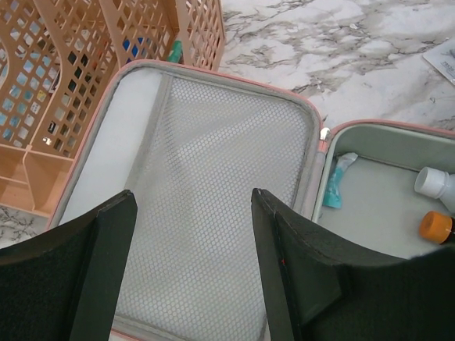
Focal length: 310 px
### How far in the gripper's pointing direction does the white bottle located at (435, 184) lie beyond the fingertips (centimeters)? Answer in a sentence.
Measured along the approach axis, the fingertips are short of the white bottle located at (435, 184) by 9.1 cm.

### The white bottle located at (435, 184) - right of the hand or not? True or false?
true

